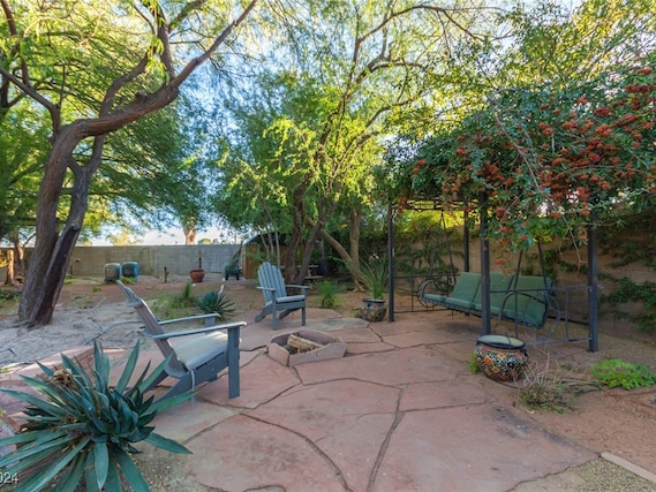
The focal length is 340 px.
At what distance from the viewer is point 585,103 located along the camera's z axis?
2.39m

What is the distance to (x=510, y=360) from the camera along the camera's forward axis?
265 centimetres

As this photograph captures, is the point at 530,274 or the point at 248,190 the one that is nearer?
the point at 530,274

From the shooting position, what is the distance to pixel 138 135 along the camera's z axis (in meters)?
6.49

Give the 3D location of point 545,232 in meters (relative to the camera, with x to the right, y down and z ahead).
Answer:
(1.54, -0.10, 2.45)

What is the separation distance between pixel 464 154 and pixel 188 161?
13.6 feet

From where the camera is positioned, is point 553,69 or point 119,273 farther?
point 119,273

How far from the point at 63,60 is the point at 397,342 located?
16.6 feet

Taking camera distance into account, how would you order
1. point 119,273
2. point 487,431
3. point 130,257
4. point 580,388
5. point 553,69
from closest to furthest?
point 487,431 < point 580,388 < point 553,69 < point 119,273 < point 130,257

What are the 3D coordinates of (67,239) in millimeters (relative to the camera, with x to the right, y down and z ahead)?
(-3688, -97, 4814)

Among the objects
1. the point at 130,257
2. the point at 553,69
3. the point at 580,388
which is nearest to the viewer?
the point at 580,388

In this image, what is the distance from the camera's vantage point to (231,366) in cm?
246

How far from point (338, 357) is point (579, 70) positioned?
3.96 m

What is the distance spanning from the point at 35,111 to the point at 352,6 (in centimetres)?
652

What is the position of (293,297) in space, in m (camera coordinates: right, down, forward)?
(-0.47, 0.70, 4.66)

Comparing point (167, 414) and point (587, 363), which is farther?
point (587, 363)

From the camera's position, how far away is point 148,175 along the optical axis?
24.1ft

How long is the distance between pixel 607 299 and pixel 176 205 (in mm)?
7515

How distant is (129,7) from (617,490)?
4953 millimetres

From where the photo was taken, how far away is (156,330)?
2.23 m

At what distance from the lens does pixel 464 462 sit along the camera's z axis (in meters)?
1.71

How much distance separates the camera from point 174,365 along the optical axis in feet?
7.51

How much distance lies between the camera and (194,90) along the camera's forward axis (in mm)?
6174
